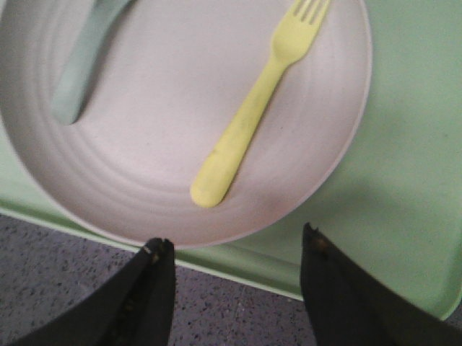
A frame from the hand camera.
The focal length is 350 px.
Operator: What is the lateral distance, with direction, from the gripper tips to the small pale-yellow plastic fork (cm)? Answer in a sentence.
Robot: Measured sideways from the fingers, the position of the small pale-yellow plastic fork is 4.0 cm right.
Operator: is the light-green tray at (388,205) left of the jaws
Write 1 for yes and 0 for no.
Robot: 0
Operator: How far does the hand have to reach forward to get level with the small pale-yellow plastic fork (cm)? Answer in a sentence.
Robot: In the gripper's forward direction, the gap from the tips to the small pale-yellow plastic fork measures 15.8 cm.
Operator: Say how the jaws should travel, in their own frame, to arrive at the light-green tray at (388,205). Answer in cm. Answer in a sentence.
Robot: The TCP reaches the light-green tray at (388,205) after a tool-frame translation of 10.4 cm right, 3.9 cm down and 11.9 cm forward.
